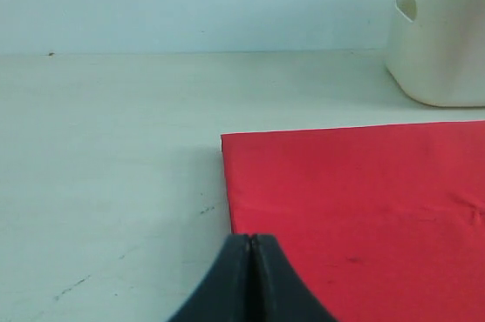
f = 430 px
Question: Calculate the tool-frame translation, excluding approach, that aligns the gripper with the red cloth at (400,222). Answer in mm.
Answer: Right 119mm; down 102mm

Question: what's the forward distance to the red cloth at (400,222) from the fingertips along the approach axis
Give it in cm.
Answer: Approximately 20.1cm

